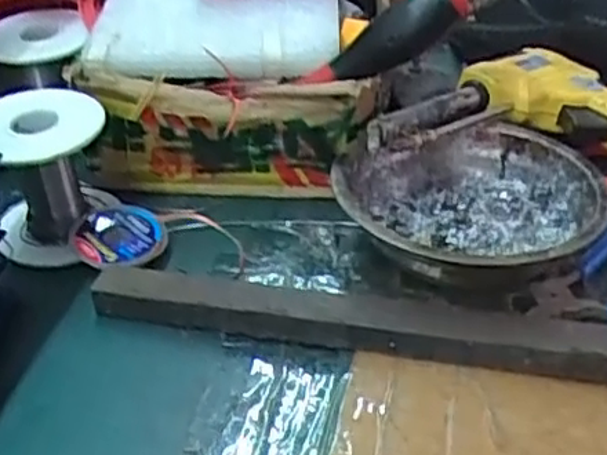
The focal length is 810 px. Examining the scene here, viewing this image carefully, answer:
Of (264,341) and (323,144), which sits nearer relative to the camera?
(264,341)

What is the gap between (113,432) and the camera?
33.1cm

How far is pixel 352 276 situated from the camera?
1.291 feet

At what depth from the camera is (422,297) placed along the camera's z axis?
379 mm

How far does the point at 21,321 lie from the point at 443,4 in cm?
24.6

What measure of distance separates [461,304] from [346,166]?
88 millimetres

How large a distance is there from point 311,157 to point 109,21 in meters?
0.13

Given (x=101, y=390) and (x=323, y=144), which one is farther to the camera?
(x=323, y=144)

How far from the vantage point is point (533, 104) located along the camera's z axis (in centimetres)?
44.0

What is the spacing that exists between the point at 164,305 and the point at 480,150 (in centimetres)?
18.8

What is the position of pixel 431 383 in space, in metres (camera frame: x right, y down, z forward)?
(0.053, 0.065, 0.338)

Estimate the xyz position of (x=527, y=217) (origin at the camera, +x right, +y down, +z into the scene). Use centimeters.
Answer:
(10.8, -0.5, 39.2)

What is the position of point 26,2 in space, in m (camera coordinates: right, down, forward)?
(-0.161, -0.131, 0.477)

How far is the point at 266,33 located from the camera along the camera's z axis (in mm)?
431

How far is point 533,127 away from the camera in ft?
1.46

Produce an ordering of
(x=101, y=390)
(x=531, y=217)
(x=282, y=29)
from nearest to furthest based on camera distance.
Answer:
(x=101, y=390)
(x=531, y=217)
(x=282, y=29)

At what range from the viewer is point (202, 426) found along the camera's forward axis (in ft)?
1.07

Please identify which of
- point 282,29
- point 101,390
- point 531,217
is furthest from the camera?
point 282,29

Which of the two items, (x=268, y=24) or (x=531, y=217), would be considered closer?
(x=531, y=217)

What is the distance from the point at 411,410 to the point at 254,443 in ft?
0.21

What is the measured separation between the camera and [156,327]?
370 millimetres

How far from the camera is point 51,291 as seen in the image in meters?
0.39

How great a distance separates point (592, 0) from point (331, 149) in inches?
10.50
